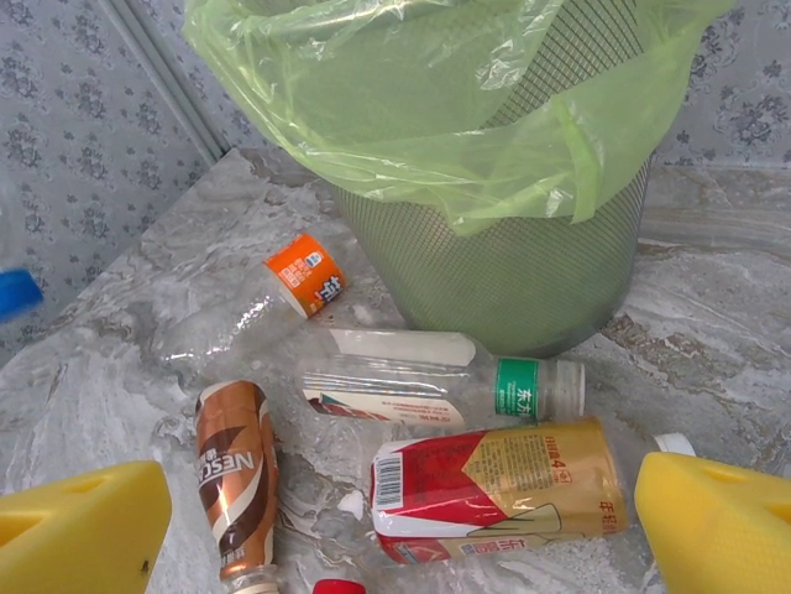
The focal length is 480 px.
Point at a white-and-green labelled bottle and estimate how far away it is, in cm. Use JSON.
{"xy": [431, 384], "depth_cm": 32.8}
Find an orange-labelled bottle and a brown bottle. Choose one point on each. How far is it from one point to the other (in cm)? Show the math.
Orange-labelled bottle: pixel (303, 276), depth ≈ 44.1 cm
Brown bottle: pixel (236, 477), depth ≈ 33.0 cm
Offset in the image plane ≈ 14.4 cm
Depth offset = 44.1 - 33.0 = 11.1 cm
Straight-line distance = √(offset in the image plane² + depth offset²) = √(14.4² + 11.1²) = 18.2 cm
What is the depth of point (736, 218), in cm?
41.0
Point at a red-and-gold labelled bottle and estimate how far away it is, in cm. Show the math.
Pixel: (494, 489)
Opposite edges: (525, 425), (540, 545)
Span in pixels = √((540 - 525)² + (545 - 425)²) = 121 px
Actual span ≈ 6.5 cm
Distance = focal length · actual span / span in pixels = 480 · 6.5 / 121 = 25.8 cm
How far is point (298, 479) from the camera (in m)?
0.373
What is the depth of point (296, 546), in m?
0.340
